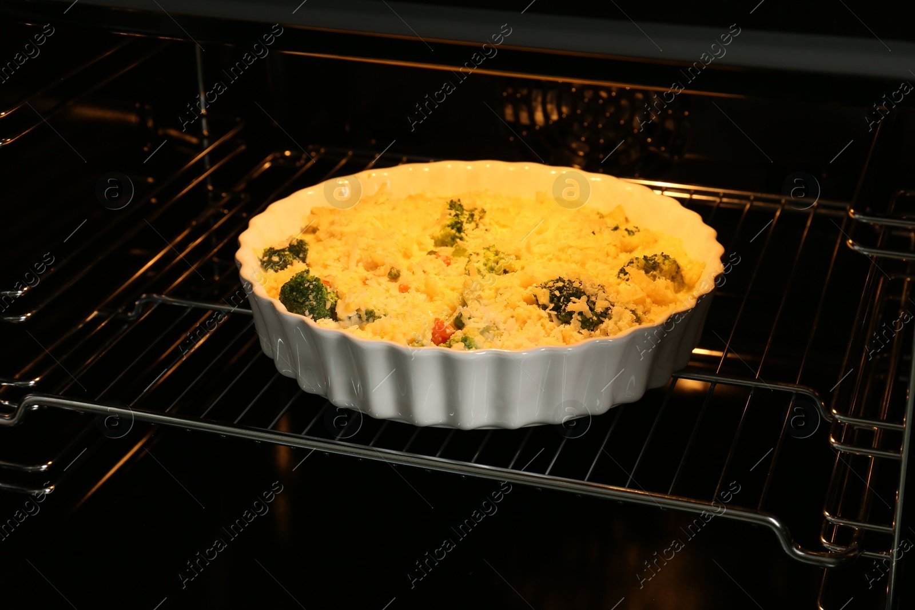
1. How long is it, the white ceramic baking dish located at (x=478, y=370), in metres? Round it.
0.25
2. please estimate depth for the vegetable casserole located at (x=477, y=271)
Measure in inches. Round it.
33
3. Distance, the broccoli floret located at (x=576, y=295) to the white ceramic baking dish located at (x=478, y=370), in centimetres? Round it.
9
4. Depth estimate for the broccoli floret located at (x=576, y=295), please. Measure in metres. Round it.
0.79
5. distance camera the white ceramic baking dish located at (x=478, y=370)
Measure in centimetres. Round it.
74
